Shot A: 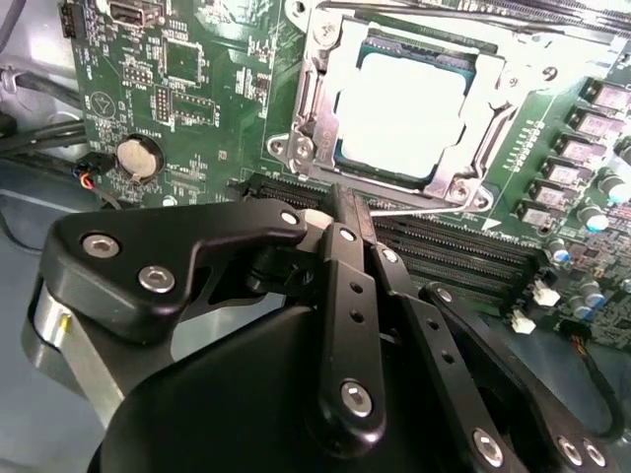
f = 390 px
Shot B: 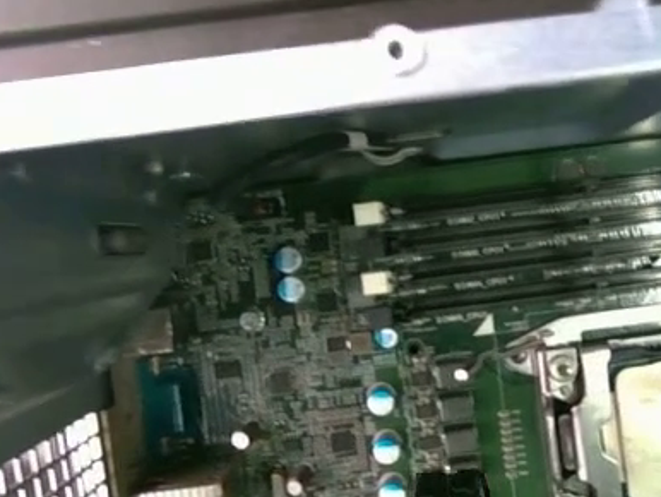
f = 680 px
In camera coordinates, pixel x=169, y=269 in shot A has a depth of 3.0 inches.
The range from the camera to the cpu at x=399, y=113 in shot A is 5.9 inches.
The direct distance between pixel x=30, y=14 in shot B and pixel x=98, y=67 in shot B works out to 0.3 inches.
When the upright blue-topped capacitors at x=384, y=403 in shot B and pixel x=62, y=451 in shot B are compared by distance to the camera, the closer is pixel x=62, y=451 in shot B.
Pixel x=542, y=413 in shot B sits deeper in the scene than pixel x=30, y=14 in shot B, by 5.6 inches.
